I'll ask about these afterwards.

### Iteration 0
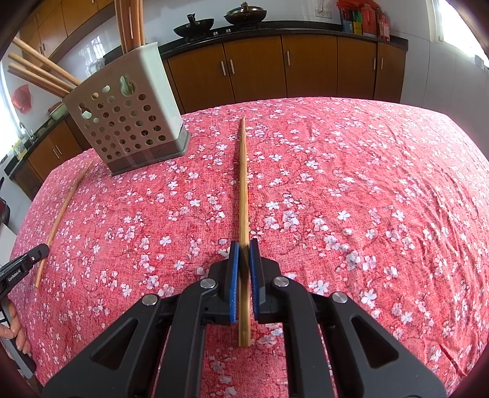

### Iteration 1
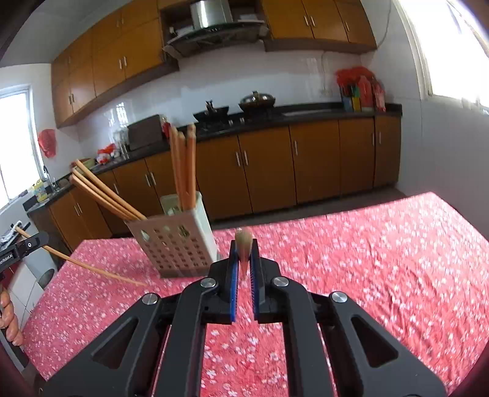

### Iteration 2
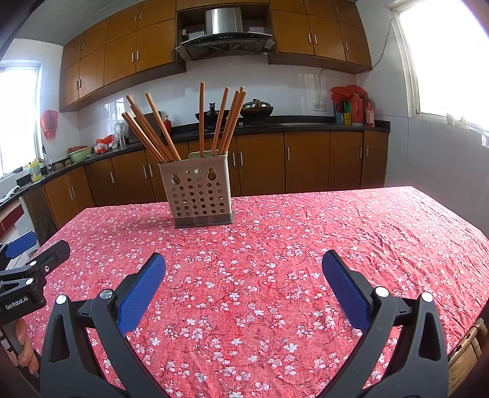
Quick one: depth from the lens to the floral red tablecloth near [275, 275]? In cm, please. 24.4
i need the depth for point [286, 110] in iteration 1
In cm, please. 170.8
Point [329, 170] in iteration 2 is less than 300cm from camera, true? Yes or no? yes
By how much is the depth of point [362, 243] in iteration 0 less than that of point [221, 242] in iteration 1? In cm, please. 28.9
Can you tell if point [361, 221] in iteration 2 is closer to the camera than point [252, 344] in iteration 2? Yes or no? no
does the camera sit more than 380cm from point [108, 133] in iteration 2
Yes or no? no
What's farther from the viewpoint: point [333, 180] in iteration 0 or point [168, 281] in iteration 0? point [333, 180] in iteration 0
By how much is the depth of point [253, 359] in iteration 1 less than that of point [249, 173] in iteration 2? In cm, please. 133.6
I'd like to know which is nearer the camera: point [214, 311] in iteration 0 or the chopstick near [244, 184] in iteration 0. point [214, 311] in iteration 0
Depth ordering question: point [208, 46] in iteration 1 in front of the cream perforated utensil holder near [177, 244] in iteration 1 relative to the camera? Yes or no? no
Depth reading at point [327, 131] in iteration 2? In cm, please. 140.3
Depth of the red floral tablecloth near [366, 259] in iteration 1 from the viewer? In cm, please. 27.4
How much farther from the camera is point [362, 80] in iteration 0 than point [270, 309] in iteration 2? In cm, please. 84.7
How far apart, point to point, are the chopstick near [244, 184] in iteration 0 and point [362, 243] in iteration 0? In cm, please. 10.9
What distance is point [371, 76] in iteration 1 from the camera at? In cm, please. 126.0
